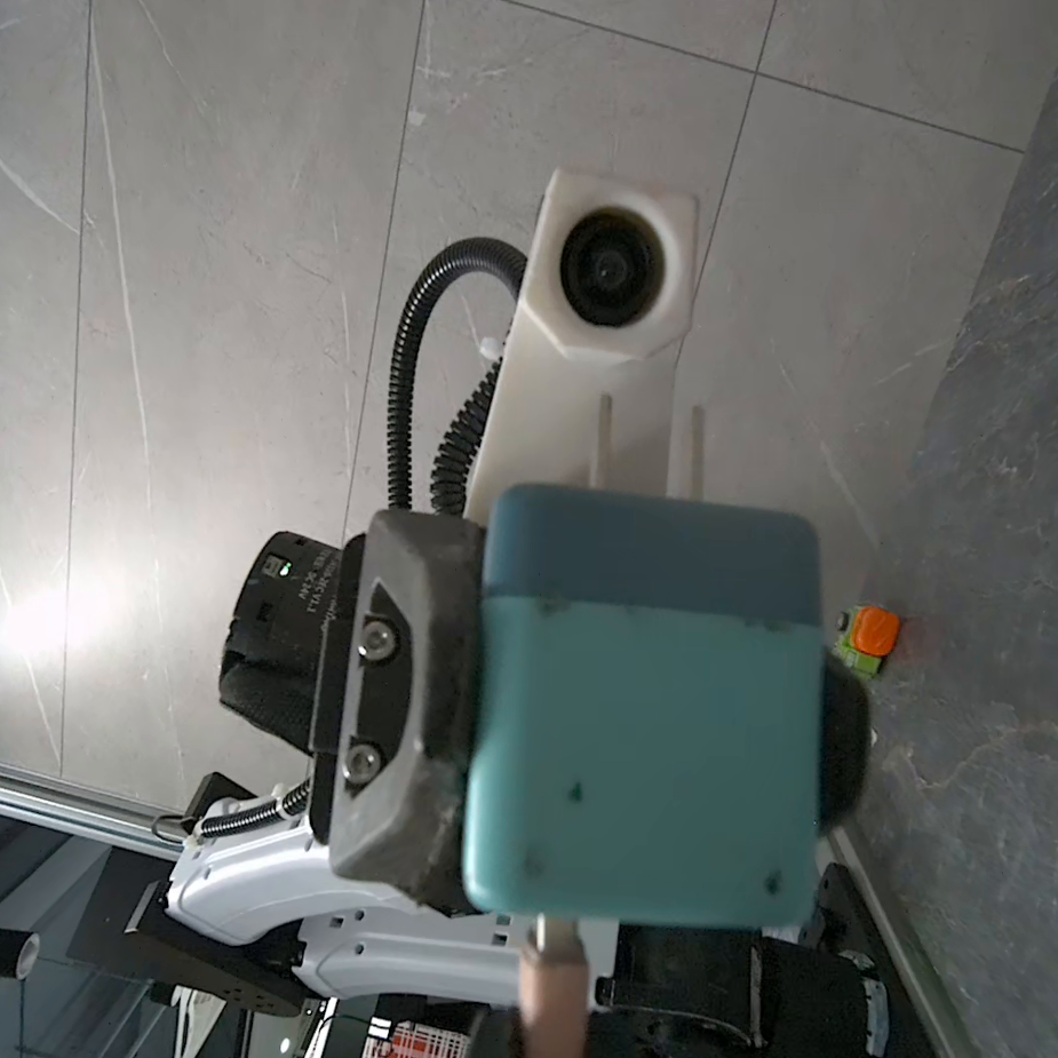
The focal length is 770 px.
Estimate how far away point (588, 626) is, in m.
0.08
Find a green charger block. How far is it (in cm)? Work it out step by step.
Location: (655, 642)
Edges: (480, 696), (820, 722)
Size in pixels = sqrt((820 - 480)**2 + (722 - 696)**2) = 341 px
Physical size ~ 3.7 cm
Depth = focal length * physical size / size in pixels = 770 * 3.7 / 341 = 8.4 cm
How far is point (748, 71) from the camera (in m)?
0.56
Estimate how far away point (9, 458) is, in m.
0.68
